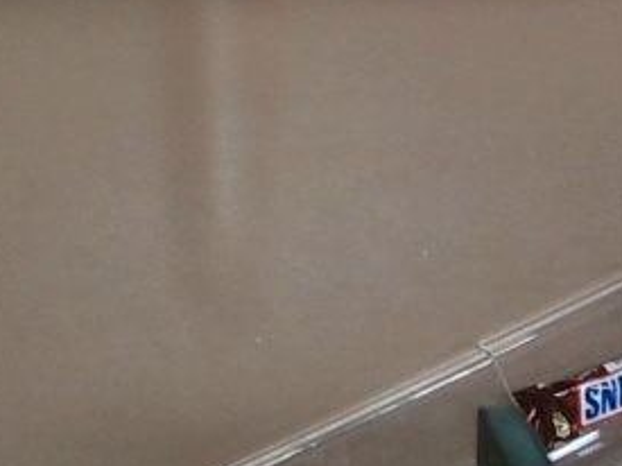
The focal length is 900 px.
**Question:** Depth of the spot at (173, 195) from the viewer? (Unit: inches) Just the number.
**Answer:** 23.6

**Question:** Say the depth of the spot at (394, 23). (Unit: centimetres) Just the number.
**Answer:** 63.1

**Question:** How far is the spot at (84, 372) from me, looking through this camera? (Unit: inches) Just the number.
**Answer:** 23.0

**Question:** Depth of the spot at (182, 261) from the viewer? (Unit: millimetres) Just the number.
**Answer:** 594

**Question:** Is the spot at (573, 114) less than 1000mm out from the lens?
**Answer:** Yes

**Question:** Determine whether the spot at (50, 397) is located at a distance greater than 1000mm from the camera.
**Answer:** No

